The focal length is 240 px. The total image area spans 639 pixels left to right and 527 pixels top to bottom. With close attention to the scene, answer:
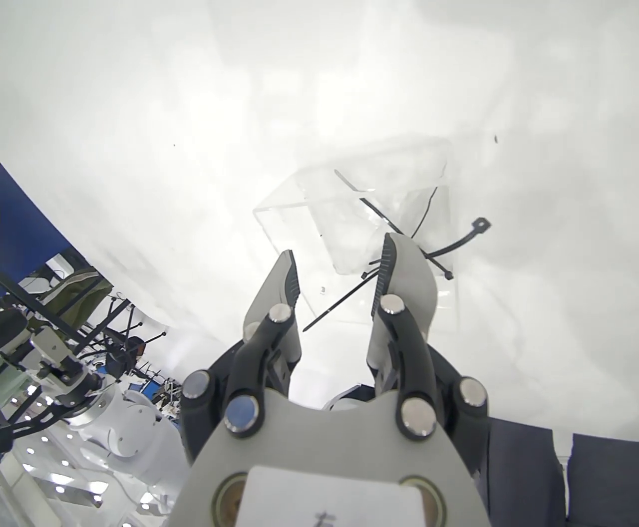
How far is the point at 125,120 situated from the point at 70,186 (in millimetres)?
178

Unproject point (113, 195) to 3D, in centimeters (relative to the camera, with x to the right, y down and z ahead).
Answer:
(-20.7, -6.1, 23.1)

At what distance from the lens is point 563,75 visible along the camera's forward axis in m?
0.07

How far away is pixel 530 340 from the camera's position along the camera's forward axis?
156mm

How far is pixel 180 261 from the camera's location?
0.881 ft

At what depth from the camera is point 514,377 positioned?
19.0 cm

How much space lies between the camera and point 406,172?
114mm

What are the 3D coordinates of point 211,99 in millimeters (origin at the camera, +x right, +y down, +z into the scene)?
(-58, -85, 125)

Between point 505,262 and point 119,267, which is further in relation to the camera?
point 119,267

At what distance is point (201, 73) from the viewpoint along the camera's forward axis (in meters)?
0.12

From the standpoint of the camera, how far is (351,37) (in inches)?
3.43

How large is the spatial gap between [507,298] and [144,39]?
25.2 centimetres

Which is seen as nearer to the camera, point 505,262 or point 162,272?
point 505,262

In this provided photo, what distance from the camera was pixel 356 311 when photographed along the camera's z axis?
0.21 meters

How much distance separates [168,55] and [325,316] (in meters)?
0.22

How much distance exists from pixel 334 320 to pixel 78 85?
0.28m

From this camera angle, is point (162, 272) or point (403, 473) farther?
point (162, 272)
